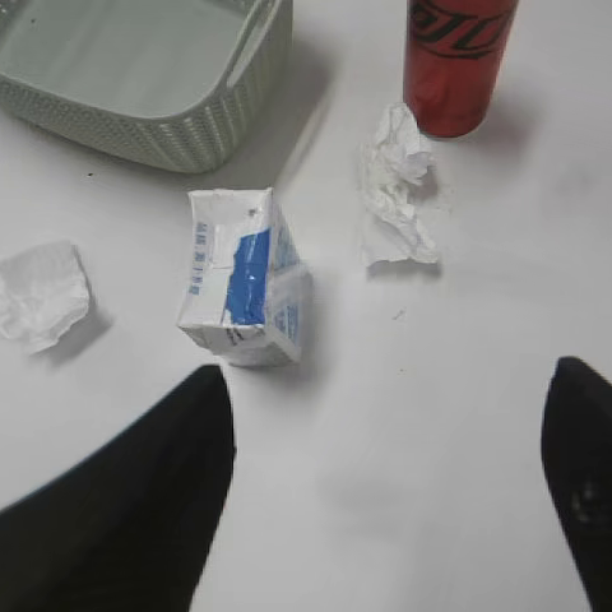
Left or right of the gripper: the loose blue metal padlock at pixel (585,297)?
I'd need a view that shows the loose blue metal padlock, and this one doesn't.
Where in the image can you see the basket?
(181,134)
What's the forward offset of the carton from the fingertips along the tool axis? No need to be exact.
6 inches
